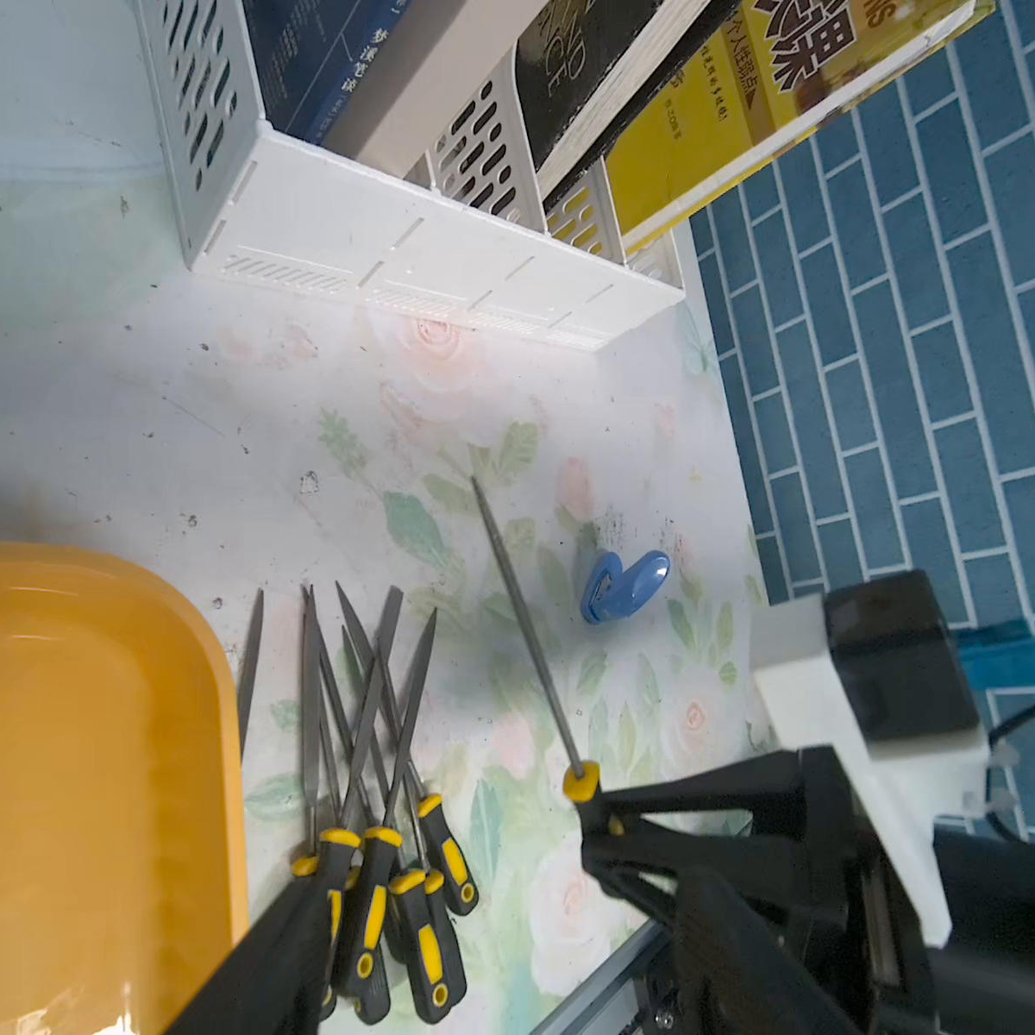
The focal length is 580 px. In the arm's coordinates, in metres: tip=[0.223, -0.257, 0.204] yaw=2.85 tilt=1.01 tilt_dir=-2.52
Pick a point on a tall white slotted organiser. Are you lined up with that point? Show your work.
Tall white slotted organiser: pixel (287, 217)
Spot straight below the gripper: (202, 805)
Error right in the image ≈ 0.006 m
Error up in the image ≈ 0.228 m
Image right, in the arm's axes = (cos(yaw), sin(yaw)) = (cos(2.85), sin(2.85)) = (-0.958, 0.287)
Image up, in the arm's axes = (-sin(yaw), cos(yaw)) = (-0.287, -0.958)
Move = error right × image right + error up × image up = 0.006 × (-0.958, 0.287) + 0.228 × (-0.287, -0.958) = (-0.071, -0.217) m
Goal = tip + move = (0.223, -0.257) + (-0.071, -0.217) = (0.152, -0.474) m
Length of the move = √((-0.071)² + (-0.217)²) = 0.228 m
Lined up (within 0.02 m)? 0.228 ≥ 0.02, so no
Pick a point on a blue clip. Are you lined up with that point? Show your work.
Blue clip: pixel (615, 594)
Spot straight below the gripper: (202, 805)
Error right in the image ≈ 0.273 m
Error up in the image ≈ 0.109 m
Image right, in the arm's axes = (cos(yaw), sin(yaw)) = (cos(2.85), sin(2.85)) = (-0.958, 0.287)
Image up, in the arm's axes = (-sin(yaw), cos(yaw)) = (-0.287, -0.958)
Move = error right × image right + error up × image up = 0.273 × (-0.958, 0.287) + 0.109 × (-0.287, -0.958) = (-0.293, -0.026) m
Goal = tip + move = (0.223, -0.257) + (-0.293, -0.026) = (-0.070, -0.283) m
Length of the move = √((-0.293)² + (-0.026)²) = 0.294 m
Lined up (within 0.02 m)? 0.294 ≥ 0.02, so no
